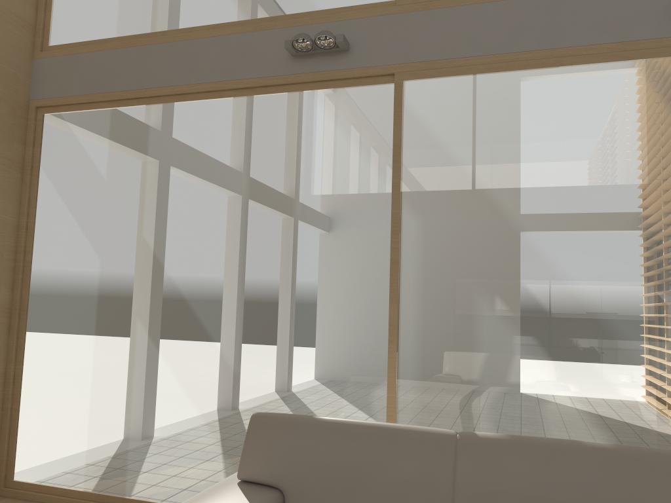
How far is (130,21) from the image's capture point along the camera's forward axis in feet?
13.0

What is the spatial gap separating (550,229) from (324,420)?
4.95ft

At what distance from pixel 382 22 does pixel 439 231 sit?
4.17 ft

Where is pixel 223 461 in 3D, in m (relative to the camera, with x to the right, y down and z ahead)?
(-0.66, 1.23, 3.41)

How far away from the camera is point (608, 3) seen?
2.99 metres

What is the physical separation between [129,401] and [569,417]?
8.42ft

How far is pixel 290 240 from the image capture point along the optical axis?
11.2ft

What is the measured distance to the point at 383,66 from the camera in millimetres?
3331

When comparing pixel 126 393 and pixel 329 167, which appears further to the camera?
pixel 126 393

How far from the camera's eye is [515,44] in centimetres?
311

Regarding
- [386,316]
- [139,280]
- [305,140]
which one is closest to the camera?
[386,316]

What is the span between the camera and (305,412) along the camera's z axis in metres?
3.29

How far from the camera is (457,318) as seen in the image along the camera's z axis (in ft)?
10.0

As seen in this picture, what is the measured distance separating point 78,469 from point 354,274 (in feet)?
7.18

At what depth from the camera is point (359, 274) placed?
3276 mm

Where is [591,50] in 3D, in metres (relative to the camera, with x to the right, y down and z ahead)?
(1.32, -1.04, 2.99)

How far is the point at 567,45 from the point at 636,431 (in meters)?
1.96

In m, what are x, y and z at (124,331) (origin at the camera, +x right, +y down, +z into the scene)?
(-1.35, 0.51, 3.71)

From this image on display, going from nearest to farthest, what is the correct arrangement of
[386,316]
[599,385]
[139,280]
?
1. [599,385]
2. [386,316]
3. [139,280]

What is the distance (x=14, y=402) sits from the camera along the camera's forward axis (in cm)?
391

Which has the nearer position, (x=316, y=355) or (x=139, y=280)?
(x=316, y=355)

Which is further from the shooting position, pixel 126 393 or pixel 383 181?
pixel 126 393

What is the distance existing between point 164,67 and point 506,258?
2477 millimetres
